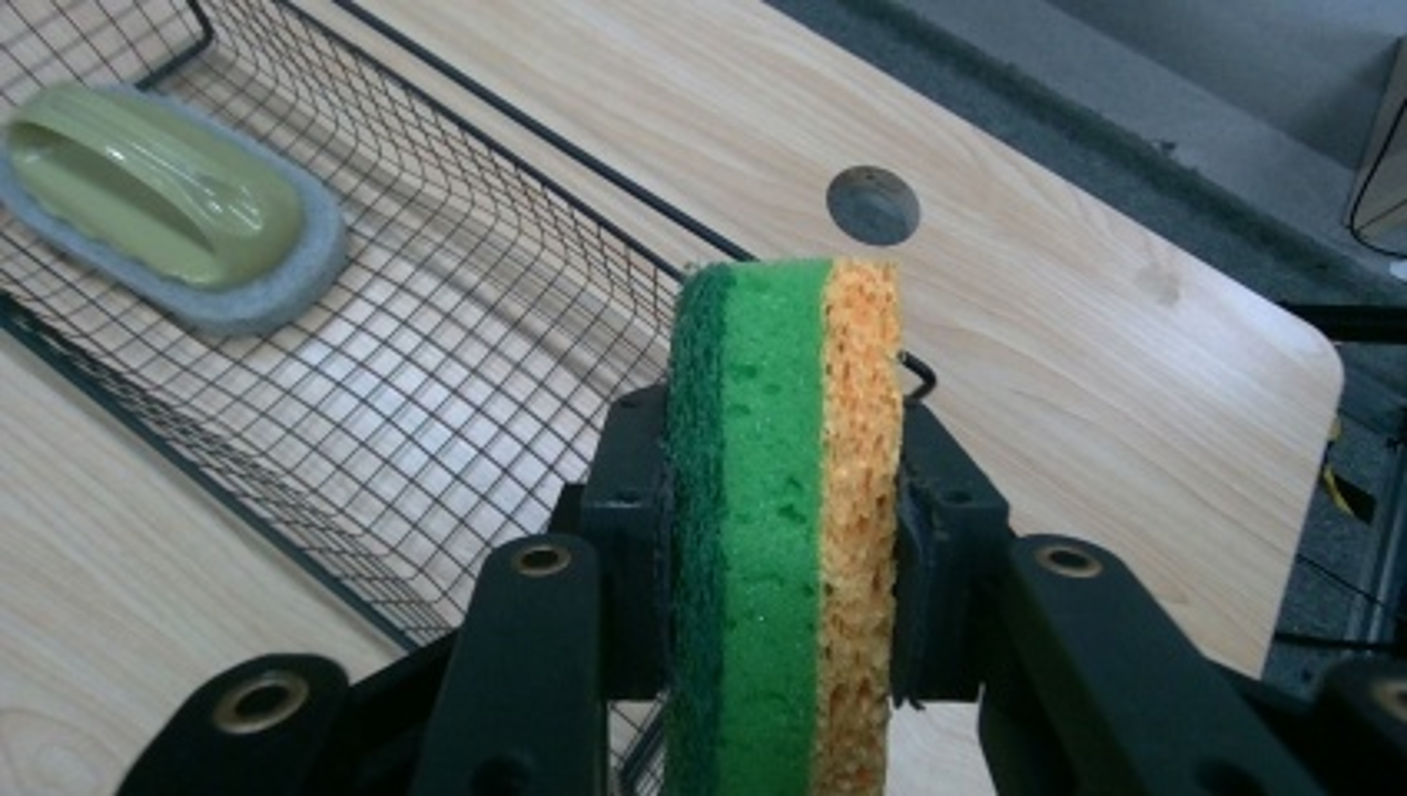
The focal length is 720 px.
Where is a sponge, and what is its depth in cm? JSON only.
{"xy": [784, 389], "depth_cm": 8.1}
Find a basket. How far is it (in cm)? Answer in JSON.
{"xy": [383, 429], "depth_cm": 29.4}
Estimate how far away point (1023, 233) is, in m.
0.374
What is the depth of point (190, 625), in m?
0.260
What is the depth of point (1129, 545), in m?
0.317
